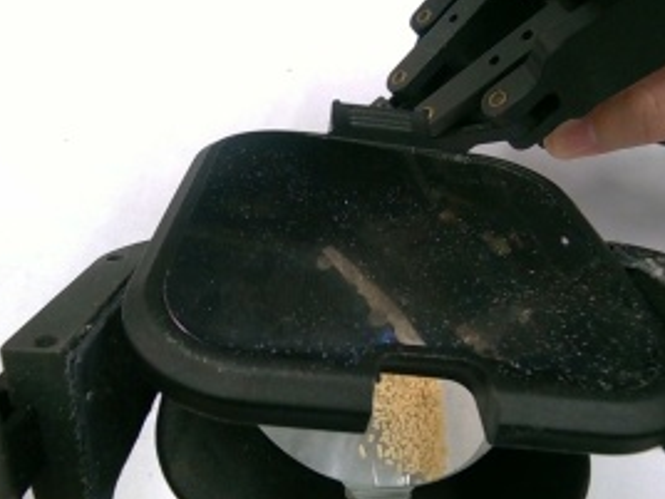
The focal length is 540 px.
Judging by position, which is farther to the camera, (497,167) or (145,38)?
(145,38)

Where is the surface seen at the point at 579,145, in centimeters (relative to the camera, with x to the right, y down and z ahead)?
(7.7, -3.2, 16.8)

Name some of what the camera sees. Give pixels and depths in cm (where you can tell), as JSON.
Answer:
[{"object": "small clear jar", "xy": [385, 445]}, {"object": "black lid", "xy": [385, 291], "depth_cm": 7.6}]

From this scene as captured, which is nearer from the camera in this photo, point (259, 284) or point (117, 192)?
point (259, 284)

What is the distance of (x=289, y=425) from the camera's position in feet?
0.211

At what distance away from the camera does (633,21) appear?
0.128 metres

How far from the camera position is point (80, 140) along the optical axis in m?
0.224

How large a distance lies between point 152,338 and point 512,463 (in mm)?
62

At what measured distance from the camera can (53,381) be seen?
2.61 inches

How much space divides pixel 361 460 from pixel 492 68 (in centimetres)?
11.3

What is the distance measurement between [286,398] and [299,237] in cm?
2.7

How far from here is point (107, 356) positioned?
0.248 ft

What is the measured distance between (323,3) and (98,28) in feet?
0.390

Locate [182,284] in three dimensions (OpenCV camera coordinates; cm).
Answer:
(-2.0, 0.5, 7.3)

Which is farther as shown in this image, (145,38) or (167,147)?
(145,38)

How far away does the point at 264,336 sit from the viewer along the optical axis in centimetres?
6.8

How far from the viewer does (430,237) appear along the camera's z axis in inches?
3.37

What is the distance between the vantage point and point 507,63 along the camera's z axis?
0.144 m
